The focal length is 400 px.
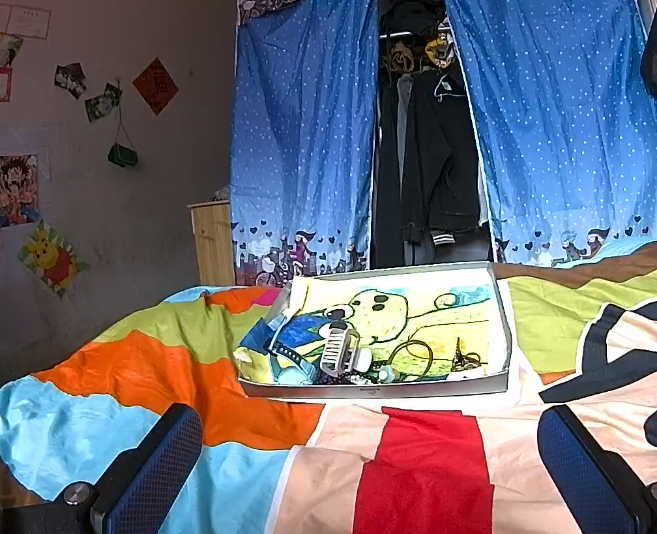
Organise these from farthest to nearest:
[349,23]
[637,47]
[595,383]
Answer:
1. [349,23]
2. [637,47]
3. [595,383]

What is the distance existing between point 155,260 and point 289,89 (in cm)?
161.2

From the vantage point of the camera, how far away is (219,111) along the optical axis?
3023mm

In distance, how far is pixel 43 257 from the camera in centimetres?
179.2

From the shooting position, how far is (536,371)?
1.496 ft

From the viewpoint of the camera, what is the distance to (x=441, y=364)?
48.9 centimetres

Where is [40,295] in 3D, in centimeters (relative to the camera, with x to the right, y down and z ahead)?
(-157.7, 11.9, 176.5)

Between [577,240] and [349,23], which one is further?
[349,23]

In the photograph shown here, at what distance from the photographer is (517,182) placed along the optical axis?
1166 mm

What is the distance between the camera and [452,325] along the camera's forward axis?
548 millimetres

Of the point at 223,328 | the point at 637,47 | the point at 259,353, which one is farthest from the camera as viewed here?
the point at 637,47

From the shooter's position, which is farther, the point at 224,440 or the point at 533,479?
the point at 224,440

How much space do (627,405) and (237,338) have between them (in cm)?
62.3

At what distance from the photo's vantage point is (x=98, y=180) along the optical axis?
2.12 metres

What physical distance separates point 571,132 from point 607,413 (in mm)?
1067

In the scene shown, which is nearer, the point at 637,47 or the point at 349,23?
the point at 637,47

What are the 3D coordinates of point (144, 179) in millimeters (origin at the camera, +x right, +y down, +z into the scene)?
(-1230, -589, 2432)

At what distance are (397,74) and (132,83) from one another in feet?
6.30

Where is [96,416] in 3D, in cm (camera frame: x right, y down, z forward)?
(-31.7, 19.1, 44.5)

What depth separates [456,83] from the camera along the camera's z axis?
1310 millimetres

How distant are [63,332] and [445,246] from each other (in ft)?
6.68

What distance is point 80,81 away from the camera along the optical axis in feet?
6.25

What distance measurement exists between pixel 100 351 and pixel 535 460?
726mm
